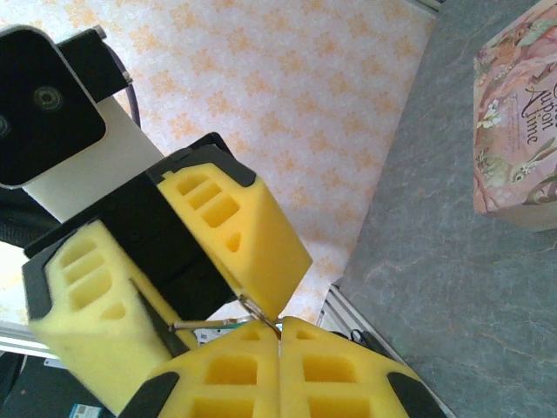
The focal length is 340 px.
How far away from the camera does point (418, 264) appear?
22.90 inches

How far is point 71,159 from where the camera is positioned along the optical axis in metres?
0.13

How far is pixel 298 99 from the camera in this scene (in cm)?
78.7

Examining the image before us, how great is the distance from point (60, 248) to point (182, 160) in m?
0.05

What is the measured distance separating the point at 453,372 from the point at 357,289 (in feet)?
1.00

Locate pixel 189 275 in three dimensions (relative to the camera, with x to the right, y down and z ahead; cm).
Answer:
(-3.9, 3.0, 14.4)

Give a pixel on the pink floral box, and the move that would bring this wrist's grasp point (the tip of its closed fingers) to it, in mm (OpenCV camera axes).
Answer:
[518, 131], offset (255, -116, 271)

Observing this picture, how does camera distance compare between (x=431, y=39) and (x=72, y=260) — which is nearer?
(x=72, y=260)

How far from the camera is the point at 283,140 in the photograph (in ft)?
2.61

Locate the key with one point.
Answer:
(213, 322)

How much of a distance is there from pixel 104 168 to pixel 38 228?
3.73 inches

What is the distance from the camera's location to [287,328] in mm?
83

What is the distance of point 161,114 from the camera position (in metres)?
0.73

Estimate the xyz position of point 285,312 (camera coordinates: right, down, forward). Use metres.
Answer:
(0.008, 0.268, 0.859)

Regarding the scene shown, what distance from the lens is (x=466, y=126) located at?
1.866ft

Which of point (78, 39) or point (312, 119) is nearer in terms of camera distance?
point (78, 39)

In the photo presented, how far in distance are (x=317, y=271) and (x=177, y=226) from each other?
2.456 ft

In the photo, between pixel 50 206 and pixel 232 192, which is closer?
pixel 232 192

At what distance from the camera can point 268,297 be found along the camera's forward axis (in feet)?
0.28
